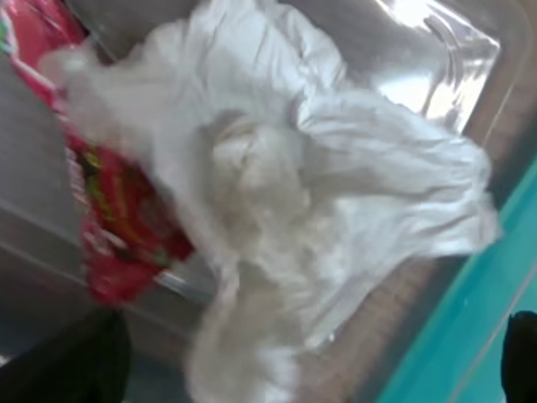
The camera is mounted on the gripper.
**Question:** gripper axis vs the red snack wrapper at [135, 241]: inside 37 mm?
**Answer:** no

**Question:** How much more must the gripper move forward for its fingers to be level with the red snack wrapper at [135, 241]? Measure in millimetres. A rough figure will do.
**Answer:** 65 mm forward.

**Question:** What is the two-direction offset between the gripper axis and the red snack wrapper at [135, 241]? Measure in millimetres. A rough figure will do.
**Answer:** 57 mm left; 27 mm down.

